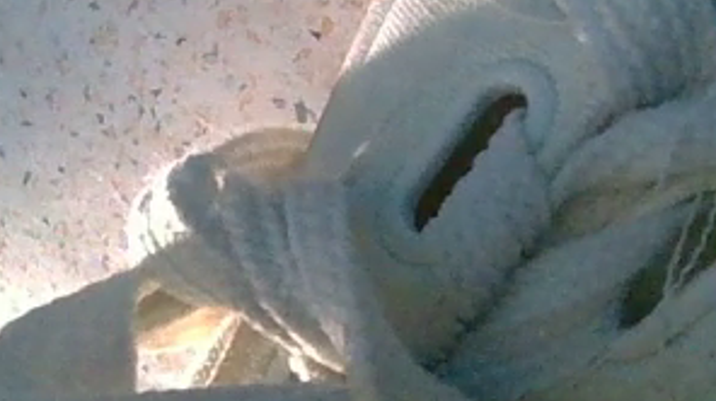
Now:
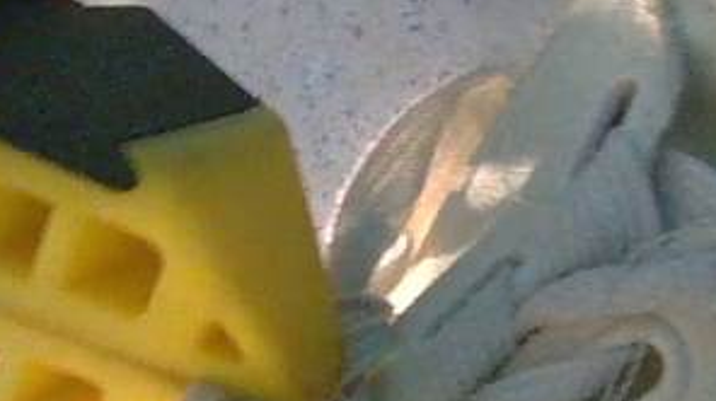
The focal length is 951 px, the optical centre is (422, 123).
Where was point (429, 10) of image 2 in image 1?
out of view
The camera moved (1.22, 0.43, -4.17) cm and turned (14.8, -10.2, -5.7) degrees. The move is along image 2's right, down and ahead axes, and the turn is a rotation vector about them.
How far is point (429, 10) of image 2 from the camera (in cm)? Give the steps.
Match in image 1: out of view, so can't triangulate
Depth by eye: about 23.9 cm
